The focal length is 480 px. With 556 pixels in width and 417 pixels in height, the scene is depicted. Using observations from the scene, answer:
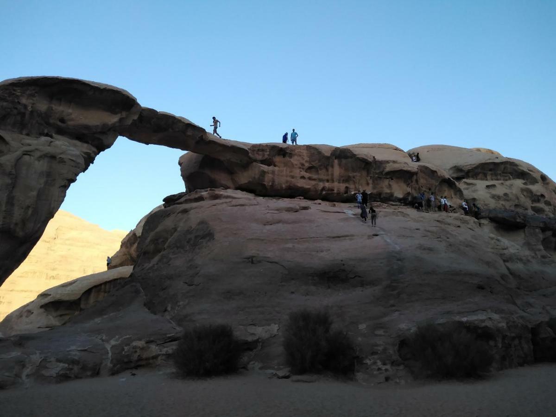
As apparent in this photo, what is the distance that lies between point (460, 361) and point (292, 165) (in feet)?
40.1

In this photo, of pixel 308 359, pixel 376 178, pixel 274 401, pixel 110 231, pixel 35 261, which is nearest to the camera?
pixel 274 401

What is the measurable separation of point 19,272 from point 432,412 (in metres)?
52.6

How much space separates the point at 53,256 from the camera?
180ft

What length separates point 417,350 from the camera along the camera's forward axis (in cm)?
998

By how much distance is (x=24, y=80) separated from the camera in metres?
13.7

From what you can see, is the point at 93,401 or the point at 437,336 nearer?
the point at 93,401

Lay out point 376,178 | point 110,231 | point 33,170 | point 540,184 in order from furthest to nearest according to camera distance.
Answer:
1. point 110,231
2. point 540,184
3. point 376,178
4. point 33,170

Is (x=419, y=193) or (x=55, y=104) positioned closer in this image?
(x=55, y=104)

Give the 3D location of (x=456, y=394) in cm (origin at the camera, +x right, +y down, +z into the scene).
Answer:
(311, 324, 830)

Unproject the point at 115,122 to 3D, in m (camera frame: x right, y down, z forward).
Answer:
(-5.40, -2.86, 15.85)

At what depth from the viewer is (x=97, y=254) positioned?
59.1 meters

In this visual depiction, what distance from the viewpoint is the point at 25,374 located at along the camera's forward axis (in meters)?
9.51

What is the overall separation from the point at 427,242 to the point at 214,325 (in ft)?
23.0

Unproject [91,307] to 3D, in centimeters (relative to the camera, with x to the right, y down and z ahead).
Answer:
(-533, 282, 1359)

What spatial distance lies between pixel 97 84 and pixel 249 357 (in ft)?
32.7

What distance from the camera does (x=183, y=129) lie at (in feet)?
58.3

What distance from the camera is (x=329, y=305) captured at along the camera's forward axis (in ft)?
38.7

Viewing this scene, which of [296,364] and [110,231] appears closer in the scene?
[296,364]

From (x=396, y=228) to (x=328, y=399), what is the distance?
26.9 feet

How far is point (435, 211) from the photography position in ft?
69.4

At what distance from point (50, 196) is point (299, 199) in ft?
31.0

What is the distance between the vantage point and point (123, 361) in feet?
34.8
